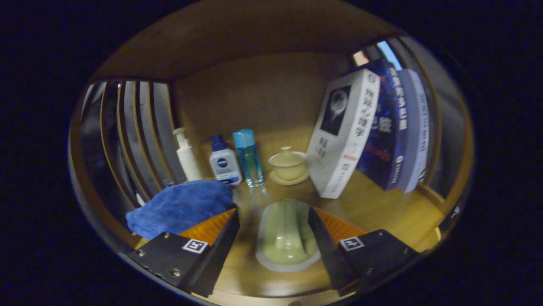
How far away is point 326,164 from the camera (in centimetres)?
23.1

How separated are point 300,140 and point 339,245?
0.312m

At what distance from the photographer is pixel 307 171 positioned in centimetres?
28.0

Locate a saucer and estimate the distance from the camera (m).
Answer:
[284, 182], 0.268 m

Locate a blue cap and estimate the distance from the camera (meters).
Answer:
(218, 146), 0.285 meters

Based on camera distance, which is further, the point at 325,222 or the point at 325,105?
the point at 325,105

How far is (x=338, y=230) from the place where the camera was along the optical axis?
8.7 cm

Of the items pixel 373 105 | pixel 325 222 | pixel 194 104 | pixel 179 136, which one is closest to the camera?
pixel 325 222

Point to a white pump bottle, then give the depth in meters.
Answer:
(187, 155), 0.289 meters

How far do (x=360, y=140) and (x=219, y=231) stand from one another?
0.217 metres

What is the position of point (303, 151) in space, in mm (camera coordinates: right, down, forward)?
(78, -23, 361)

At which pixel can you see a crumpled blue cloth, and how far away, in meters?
(182,206), 0.147 meters

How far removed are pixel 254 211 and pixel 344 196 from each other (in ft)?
0.509

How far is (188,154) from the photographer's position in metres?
0.291

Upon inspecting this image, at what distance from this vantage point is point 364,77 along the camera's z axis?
0.453 ft

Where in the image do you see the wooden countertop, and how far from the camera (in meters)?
[382, 212], 0.147 meters

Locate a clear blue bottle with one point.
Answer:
(249, 157)

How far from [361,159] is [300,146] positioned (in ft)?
0.527

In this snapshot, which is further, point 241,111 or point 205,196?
point 241,111

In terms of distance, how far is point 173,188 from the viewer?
19.0cm

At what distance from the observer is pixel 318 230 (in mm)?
104

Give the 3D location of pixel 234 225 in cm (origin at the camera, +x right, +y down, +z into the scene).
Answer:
(-4.1, 7.9, 12.5)

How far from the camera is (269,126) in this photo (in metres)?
0.339
